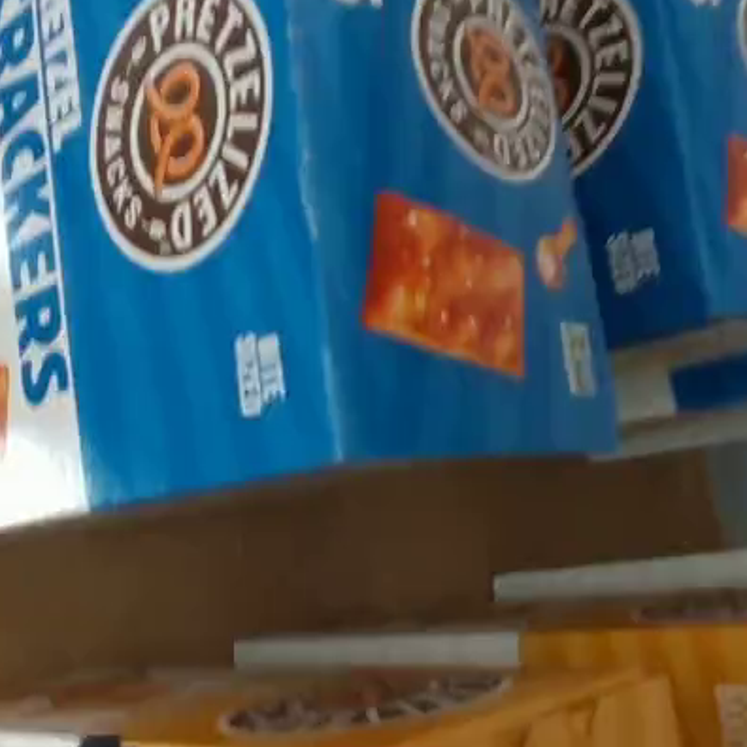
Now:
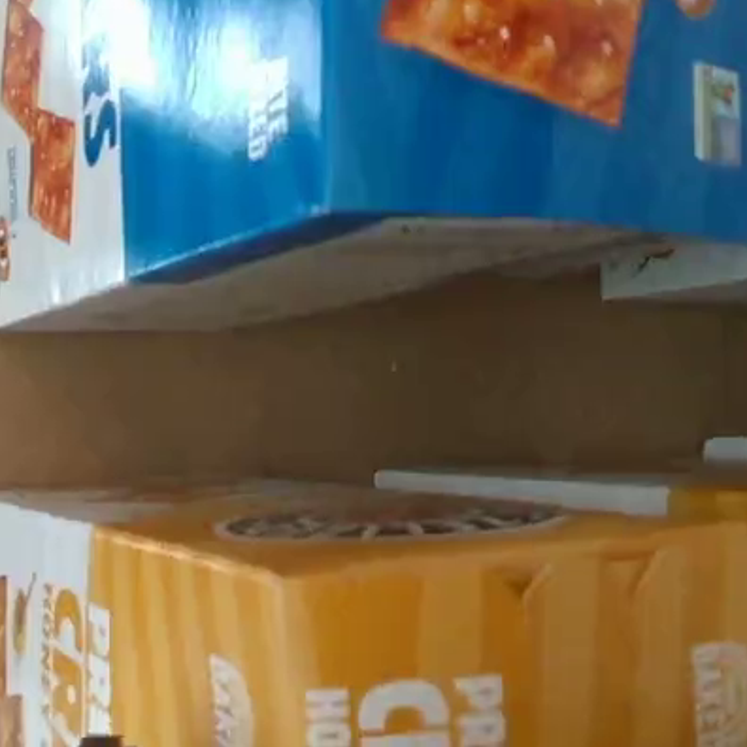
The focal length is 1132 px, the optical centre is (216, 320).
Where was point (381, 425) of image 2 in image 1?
[235, 600]
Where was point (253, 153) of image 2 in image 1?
[247, 410]
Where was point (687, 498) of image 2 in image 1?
[537, 642]
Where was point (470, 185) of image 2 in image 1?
[437, 434]
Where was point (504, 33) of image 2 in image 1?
[444, 316]
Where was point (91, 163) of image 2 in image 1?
[33, 403]
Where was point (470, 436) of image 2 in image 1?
[310, 601]
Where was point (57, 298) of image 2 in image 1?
out of view
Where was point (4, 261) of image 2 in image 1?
out of view
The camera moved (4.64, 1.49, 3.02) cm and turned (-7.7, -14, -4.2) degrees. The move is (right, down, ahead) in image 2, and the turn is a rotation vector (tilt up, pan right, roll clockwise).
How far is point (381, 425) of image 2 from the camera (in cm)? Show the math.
In image 1: (235, 600)
Lens distortion: small
With the camera's turn undone = (235, 600) rotated by (7.7, 14, 4.2) degrees = (499, 460)
Parallax in x = 499 - 381 = 118 px
Pixels from centre = 499 - 216 = 283 px
Depth = (focal length × move right - pixels from centre × move ahead) / parallax = (1132 × 4.64 - 283 × 3.02) / 118 = (5252.48 - 854.66) / 118 = 4397.82 / 118 = 37.3 cm
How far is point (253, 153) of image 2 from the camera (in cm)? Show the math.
In image 1: (247, 410)
Lens distortion: small
With the camera's turn undone = (247, 410) rotated by (7.7, 14, 4.2) degrees = (530, 270)
Parallax in x = 530 - 253 = 277 px
Pixels from centre = 530 - 216 = 314 px
Depth = (focal length × move right - pixels from centre × move ahead) / parallax = (1132 × 4.64 - 314 × 3.02) / 277 = (5252.48 - 948.28) / 277 = 4304.2 / 277 = 15.5 cm
